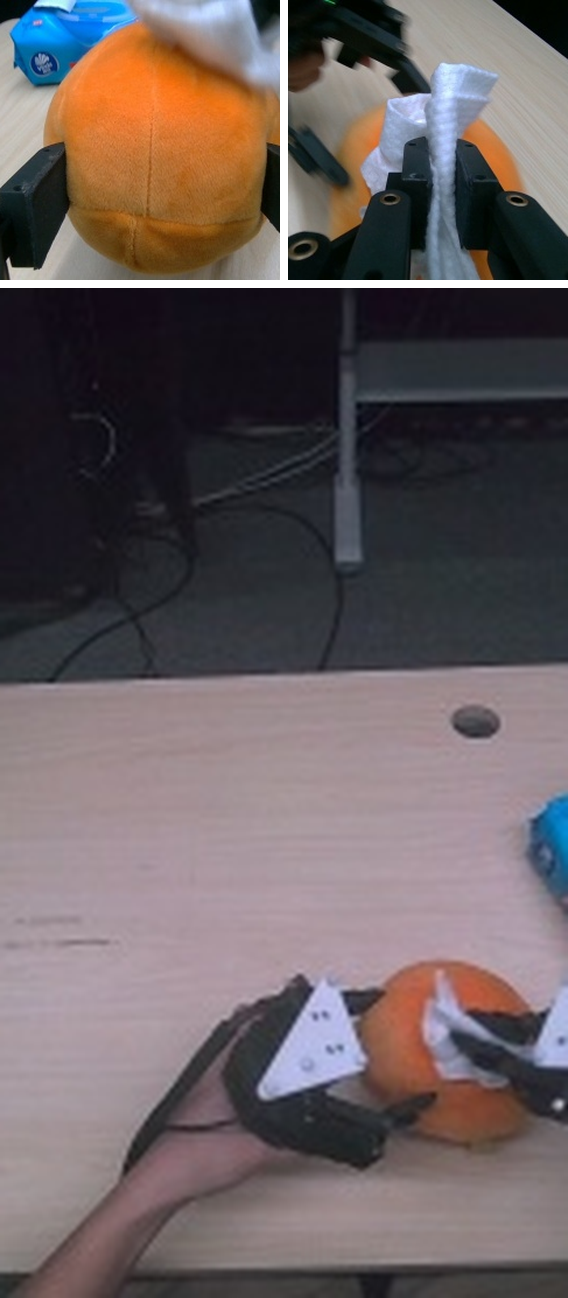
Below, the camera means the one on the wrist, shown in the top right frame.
What distance is there between the surface at (389, 18) and the surface at (371, 44)?
=> Around 2.7 centimeters.
How far does the folded white wet wipe at (446, 145) lie from the point of view of this shot?
=> Around 8.6 centimeters.
Work out how far the surface at (549, 61) is from the folded white wet wipe at (446, 145).
=> Around 49.4 centimeters.
Estimate the distance from the camera to the surface at (549, 61).
=> Around 49.9 centimeters.
Where along the depth axis is the surface at (453, 214), counting from the camera?
=> Around 8.4 centimeters.
Find the distance between the surface at (414, 27) and the surface at (441, 15).
=> Around 9.2 centimeters.
